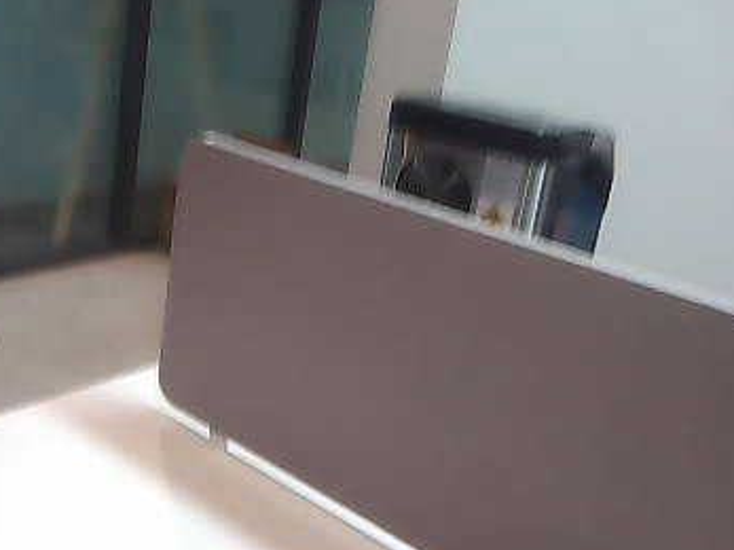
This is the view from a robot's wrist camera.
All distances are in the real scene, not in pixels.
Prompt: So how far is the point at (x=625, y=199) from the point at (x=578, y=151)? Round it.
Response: about 1.3 meters

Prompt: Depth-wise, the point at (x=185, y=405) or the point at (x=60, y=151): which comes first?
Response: the point at (x=185, y=405)

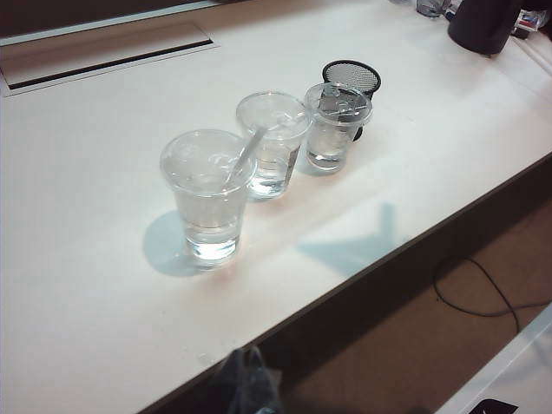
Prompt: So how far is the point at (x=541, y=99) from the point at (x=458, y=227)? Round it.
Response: about 0.7 meters

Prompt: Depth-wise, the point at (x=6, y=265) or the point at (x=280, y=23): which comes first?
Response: the point at (x=6, y=265)

